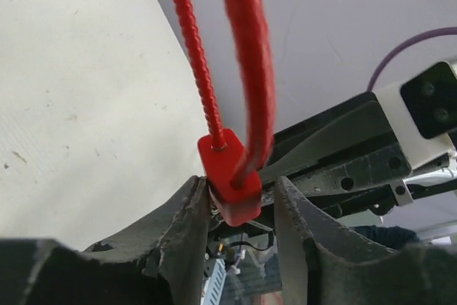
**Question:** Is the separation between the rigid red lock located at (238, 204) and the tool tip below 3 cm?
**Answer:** Yes

